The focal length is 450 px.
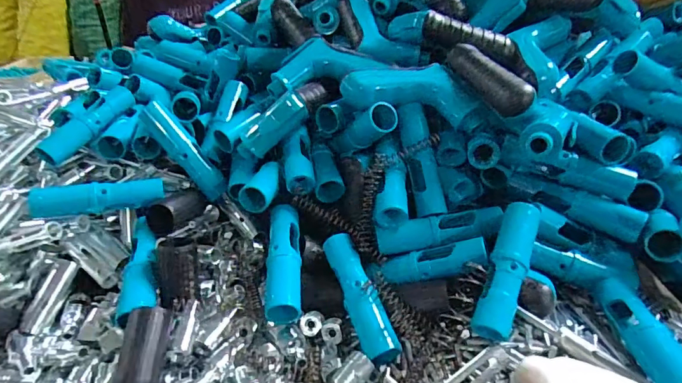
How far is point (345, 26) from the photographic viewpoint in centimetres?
60.1

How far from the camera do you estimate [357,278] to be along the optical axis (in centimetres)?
41.3

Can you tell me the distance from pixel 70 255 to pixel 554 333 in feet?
1.54

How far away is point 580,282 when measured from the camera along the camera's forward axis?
1.368 feet

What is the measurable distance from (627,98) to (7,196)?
2.331ft

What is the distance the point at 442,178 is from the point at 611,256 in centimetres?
17.5

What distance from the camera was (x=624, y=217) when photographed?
0.42m

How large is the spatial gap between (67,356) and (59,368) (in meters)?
0.03

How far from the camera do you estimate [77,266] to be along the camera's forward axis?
18.23 inches

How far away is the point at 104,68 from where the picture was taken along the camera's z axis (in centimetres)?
63.0

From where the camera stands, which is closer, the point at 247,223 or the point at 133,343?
the point at 133,343

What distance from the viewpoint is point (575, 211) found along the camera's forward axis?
17.60 inches

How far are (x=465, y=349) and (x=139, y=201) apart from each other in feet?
1.19

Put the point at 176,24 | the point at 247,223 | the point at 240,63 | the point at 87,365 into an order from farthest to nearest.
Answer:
the point at 176,24
the point at 240,63
the point at 247,223
the point at 87,365

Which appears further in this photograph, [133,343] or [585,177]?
[585,177]

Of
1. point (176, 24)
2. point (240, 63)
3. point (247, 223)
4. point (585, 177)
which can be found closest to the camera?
point (585, 177)

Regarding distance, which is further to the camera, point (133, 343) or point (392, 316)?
point (392, 316)

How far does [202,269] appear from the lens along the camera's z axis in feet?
1.48

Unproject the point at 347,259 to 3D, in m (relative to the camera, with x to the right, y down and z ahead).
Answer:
(0.006, 0.064, 0.429)

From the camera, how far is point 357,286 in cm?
40.4

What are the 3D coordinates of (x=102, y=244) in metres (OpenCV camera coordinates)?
(-0.253, 0.056, 0.481)

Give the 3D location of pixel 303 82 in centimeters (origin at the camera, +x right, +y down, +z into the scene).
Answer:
(-4.3, -12.5, 52.1)

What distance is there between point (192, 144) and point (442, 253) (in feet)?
0.99
